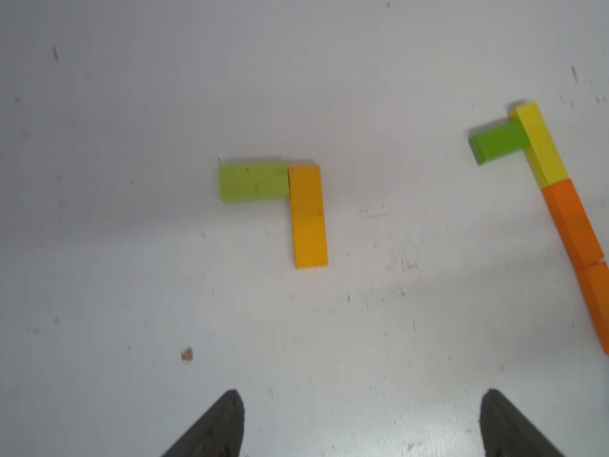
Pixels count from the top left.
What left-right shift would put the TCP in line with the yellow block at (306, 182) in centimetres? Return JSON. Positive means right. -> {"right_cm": -3.6}
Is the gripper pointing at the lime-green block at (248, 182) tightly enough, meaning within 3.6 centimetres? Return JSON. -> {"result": false}
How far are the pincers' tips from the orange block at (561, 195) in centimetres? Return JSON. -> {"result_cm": 33.6}
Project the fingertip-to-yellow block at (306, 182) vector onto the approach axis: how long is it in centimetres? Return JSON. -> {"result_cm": 20.5}
